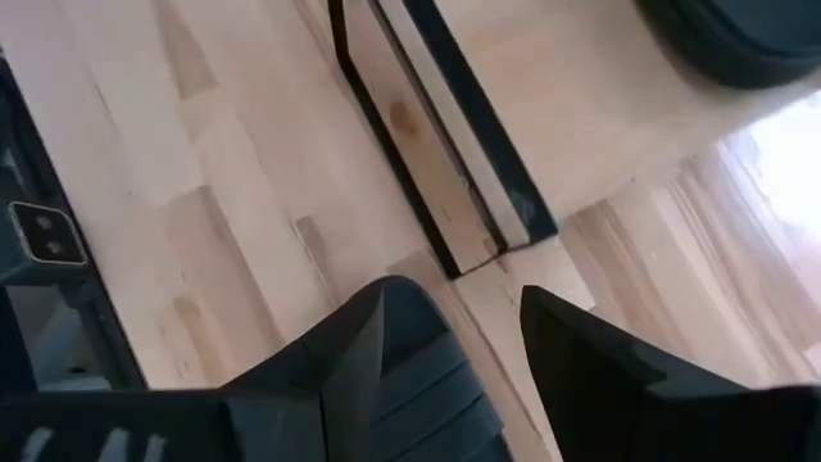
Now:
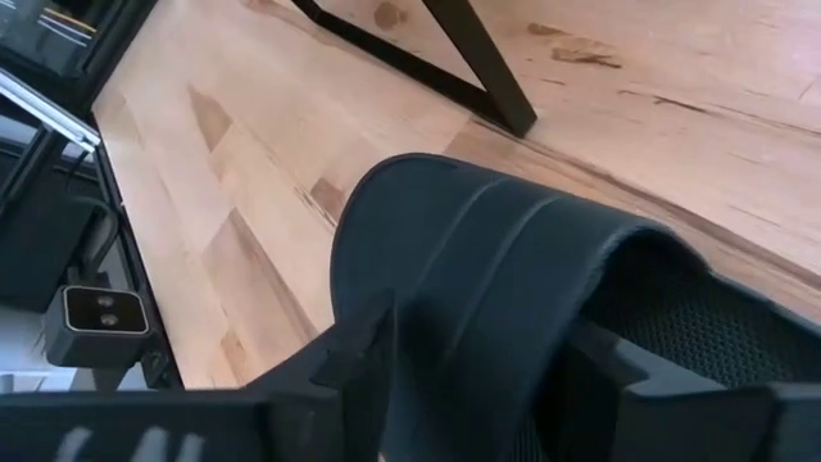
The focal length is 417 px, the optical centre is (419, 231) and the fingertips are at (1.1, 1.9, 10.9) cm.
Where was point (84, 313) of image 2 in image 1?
[35, 239]
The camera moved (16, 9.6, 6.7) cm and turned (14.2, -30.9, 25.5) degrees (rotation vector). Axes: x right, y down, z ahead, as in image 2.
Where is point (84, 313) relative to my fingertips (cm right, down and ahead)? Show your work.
Match in image 1: (35, 239)
Lens distortion: small
Corrected for the turn = (35, 239) rotated by (-14.2, 30.9, -25.5) degrees = (366, 421)
Disparity in x = 366 - 84 = 282 px
Pixels from centre = 366 - 419 = -53 px
Depth = (focal length * move right - pixels from centre * move ahead) / disparity = (417 * 16 - (-53) * 6.7) / 282 = (6672 - (-355.1)) / 282 = 7027.1 / 282 = 24.9 cm
Right of the camera ~ -20.3 cm
Down from the camera ~ 5.0 cm
Offset = (right, down, depth) - fingertips = (-20.3, 5.0, 24.9) - (1.1, 1.9, 10.9) = (-21.4, 3.1, 14.0) cm
Between the fingers? no
